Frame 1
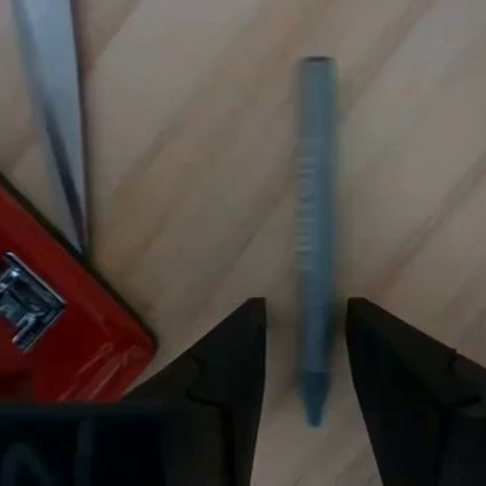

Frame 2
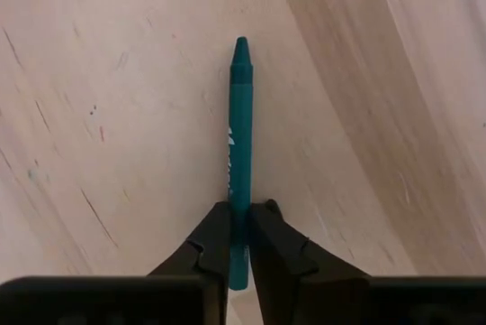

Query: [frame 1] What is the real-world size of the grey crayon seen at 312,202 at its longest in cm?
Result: 9.0
